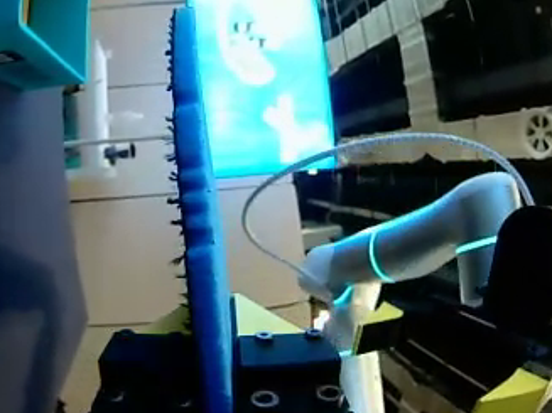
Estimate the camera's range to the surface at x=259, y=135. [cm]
156.8 cm
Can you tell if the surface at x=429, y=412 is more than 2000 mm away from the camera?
yes
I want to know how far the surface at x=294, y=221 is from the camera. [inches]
94.4 in
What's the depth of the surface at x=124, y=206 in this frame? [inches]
83.0 in
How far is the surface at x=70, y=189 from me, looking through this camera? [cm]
203.2 cm
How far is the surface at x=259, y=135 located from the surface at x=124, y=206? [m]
1.082 m
